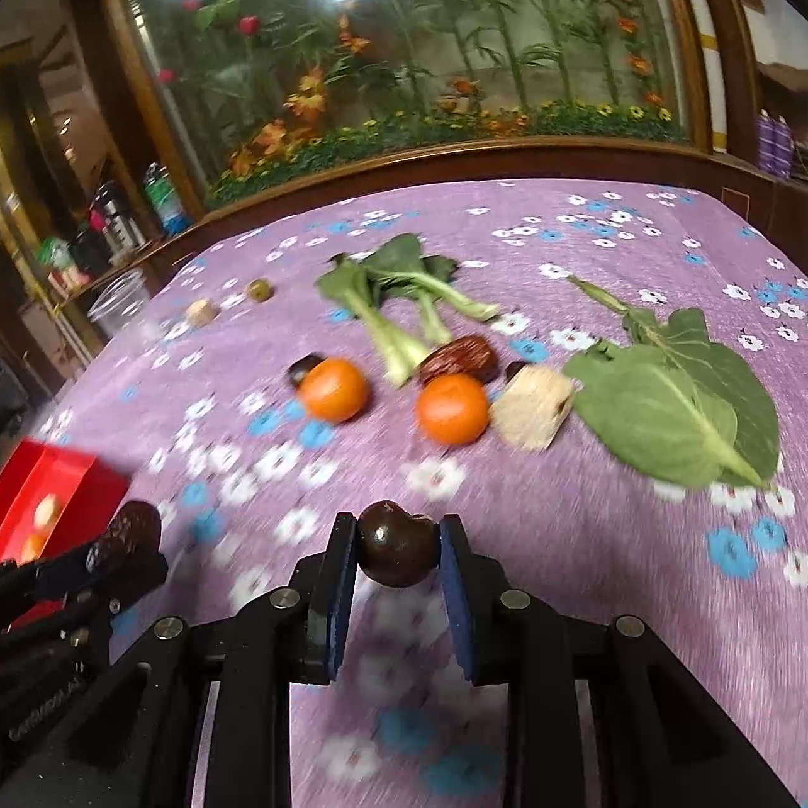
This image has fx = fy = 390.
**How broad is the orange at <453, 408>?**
0.033 m

